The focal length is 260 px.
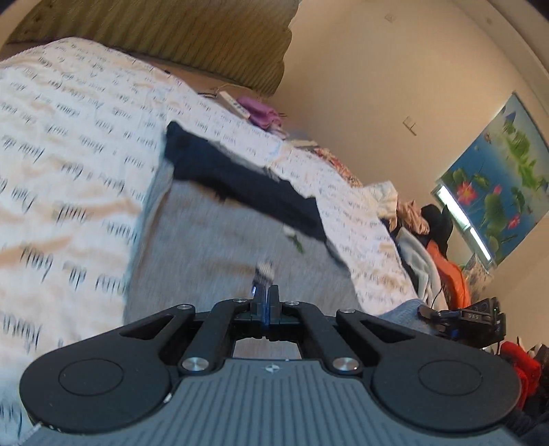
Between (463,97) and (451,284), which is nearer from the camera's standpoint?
(451,284)

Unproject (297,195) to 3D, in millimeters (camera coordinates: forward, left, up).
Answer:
(598, -63, 85)

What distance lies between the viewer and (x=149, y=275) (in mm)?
223

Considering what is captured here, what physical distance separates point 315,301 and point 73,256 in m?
0.33

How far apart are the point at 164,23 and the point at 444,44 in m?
2.45

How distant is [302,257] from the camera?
45.0 cm

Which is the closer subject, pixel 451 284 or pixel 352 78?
pixel 451 284

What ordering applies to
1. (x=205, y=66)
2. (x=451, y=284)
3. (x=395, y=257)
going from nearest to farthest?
(x=395, y=257) < (x=451, y=284) < (x=205, y=66)

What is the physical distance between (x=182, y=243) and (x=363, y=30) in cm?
262.8

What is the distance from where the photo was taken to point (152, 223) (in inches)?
10.43

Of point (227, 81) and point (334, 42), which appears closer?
point (227, 81)

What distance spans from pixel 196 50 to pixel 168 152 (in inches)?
40.92

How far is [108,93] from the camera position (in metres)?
0.37

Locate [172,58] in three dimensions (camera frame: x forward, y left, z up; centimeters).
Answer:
(94.0, 46.2, 81.4)

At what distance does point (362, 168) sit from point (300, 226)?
1.88 metres

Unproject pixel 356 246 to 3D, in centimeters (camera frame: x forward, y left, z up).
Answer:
(67.2, -23.5, -4.3)

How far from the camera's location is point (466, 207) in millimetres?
1890

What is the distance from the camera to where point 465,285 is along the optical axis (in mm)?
966

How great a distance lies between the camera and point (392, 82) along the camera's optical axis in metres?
1.85

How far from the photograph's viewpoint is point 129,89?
43.5 cm

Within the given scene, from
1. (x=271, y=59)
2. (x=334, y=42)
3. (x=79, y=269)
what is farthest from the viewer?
(x=334, y=42)

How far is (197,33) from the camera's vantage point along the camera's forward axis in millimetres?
908

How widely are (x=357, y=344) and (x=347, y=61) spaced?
8.350 feet
